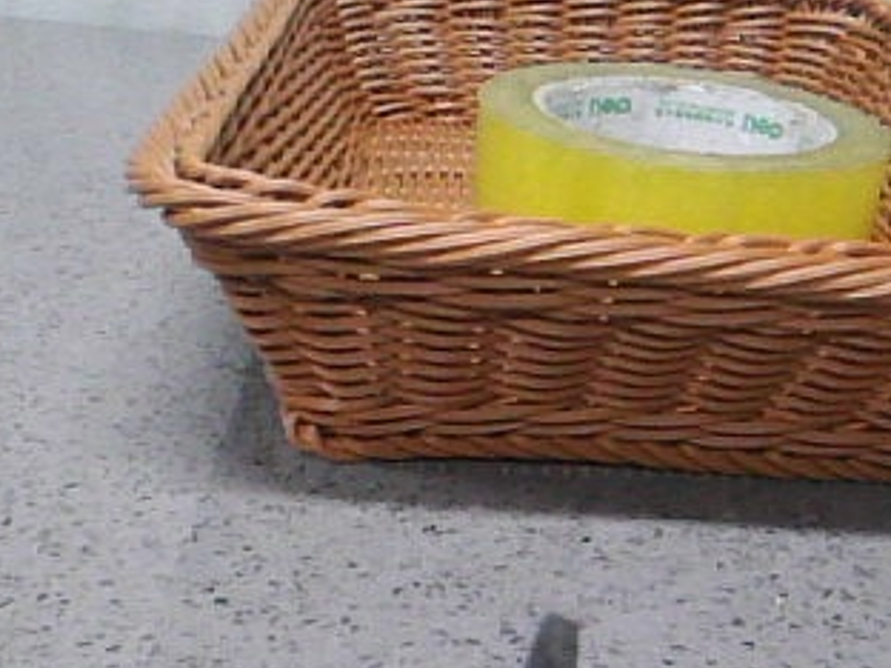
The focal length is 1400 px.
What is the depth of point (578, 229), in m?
0.269
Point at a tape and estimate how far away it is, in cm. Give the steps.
Pixel: (621, 155)
Opposite edges: (477, 130), (886, 168)
Size in pixels = √((886 − 477)² + (168 − 130)²) = 411 px
Physical size ≈ 10.4 cm
Distance = focal length × physical size ÷ size in pixels = 1400 × 10.4 ÷ 411 = 35.4 cm
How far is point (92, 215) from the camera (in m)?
0.458
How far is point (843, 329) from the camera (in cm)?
28.1
